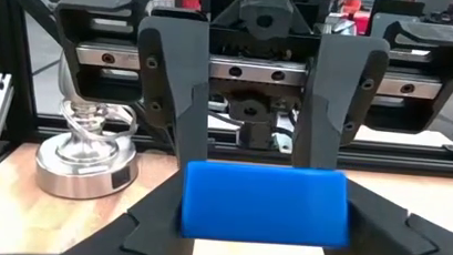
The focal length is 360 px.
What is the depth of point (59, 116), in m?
0.580
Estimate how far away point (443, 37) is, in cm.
15.3
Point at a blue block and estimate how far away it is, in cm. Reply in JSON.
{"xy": [250, 203], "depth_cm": 7.5}
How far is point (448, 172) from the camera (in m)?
0.531
